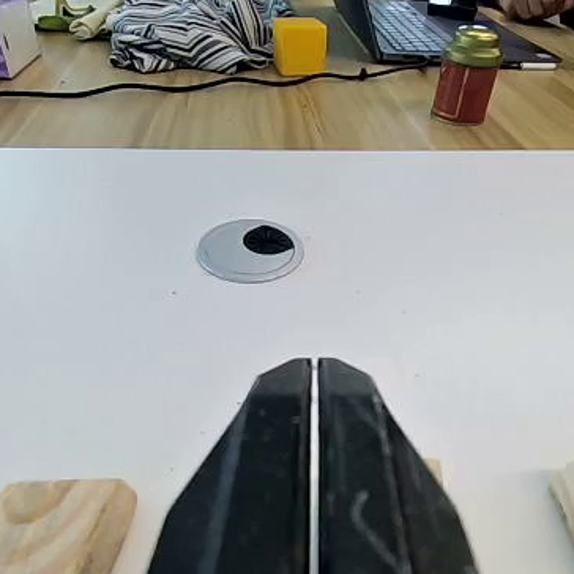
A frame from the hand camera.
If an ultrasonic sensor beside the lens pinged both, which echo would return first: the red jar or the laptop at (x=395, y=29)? the red jar
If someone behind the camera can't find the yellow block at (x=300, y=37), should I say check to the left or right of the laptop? left
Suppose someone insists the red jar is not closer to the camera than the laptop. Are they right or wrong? wrong
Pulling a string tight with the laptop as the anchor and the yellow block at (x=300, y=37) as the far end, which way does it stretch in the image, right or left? left
